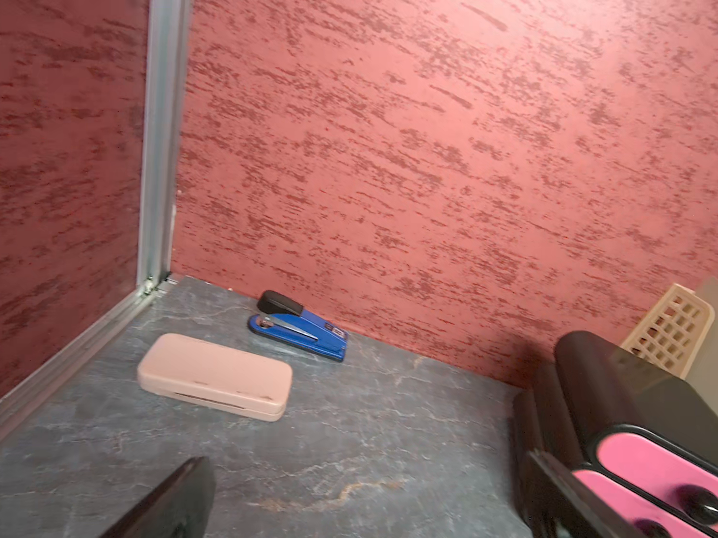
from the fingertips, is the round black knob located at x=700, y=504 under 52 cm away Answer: yes
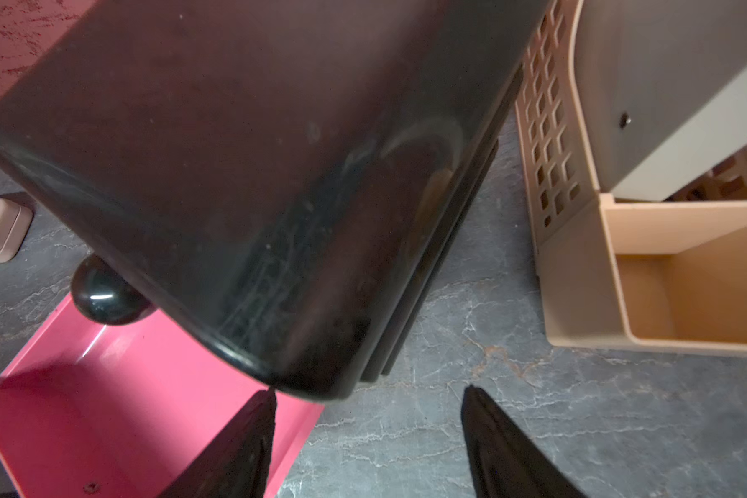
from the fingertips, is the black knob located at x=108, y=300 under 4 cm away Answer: no
